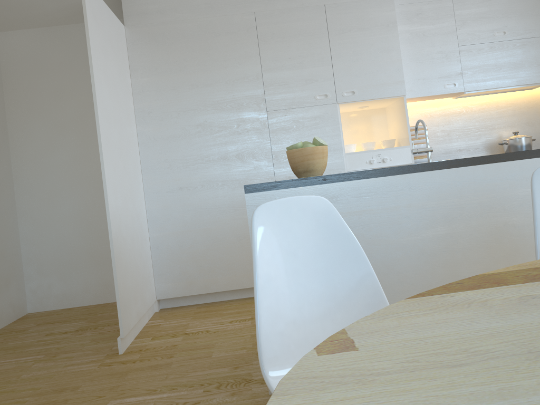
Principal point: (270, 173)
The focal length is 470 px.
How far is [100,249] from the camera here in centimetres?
446

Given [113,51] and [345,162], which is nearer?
[113,51]

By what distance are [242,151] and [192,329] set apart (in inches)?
58.0

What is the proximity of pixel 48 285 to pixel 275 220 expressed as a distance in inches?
156

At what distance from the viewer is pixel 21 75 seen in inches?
176

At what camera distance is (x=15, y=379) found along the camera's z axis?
2694mm

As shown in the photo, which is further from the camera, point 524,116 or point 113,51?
point 524,116

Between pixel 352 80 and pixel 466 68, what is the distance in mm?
1113

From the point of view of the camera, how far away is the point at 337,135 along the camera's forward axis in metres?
3.95

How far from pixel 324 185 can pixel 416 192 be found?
16.7 inches

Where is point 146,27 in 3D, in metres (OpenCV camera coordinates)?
(-1.04, -1.22, 3.93)

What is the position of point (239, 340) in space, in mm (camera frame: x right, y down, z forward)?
(-188, 1038, 2896)

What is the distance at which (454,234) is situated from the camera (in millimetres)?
2144

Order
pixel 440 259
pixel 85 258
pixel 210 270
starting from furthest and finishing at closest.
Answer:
pixel 85 258
pixel 210 270
pixel 440 259

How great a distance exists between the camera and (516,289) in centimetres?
75

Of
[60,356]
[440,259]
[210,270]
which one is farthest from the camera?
[210,270]

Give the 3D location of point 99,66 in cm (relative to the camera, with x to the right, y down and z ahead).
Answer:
(-113, -71, 310)

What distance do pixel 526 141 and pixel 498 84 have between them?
0.61 metres

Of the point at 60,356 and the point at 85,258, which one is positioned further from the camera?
the point at 85,258

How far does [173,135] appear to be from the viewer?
391 centimetres

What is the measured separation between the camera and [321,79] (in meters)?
3.96

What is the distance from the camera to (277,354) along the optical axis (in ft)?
3.55

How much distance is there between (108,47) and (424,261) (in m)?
2.58
